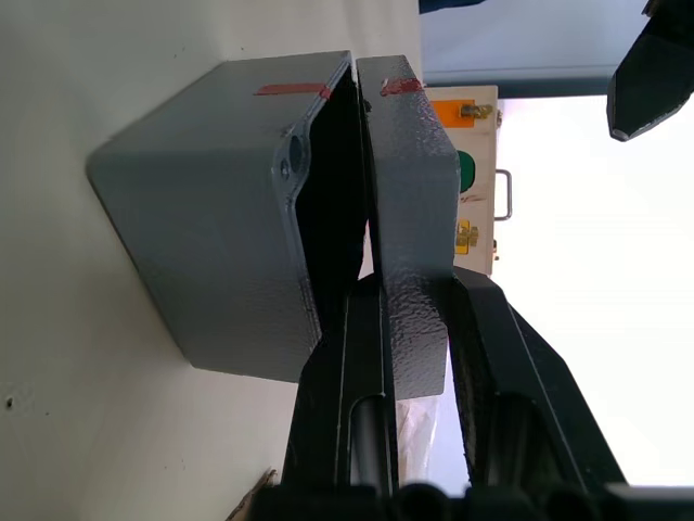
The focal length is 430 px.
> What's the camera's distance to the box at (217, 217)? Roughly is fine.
Around 8 centimetres.
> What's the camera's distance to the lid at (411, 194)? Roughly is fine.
Around 8 centimetres.
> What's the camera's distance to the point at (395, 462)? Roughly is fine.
Around 7 centimetres.
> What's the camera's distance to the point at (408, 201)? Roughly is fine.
Around 8 centimetres.
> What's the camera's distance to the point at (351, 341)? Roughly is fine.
Around 8 centimetres.
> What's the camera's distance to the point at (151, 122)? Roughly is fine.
Around 9 centimetres.
